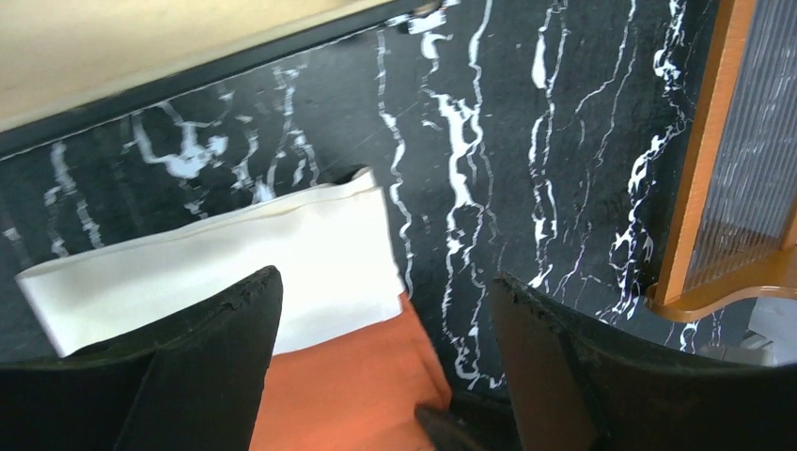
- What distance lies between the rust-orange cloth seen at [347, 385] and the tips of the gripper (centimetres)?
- 11.5 cm
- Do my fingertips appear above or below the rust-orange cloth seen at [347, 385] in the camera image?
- above
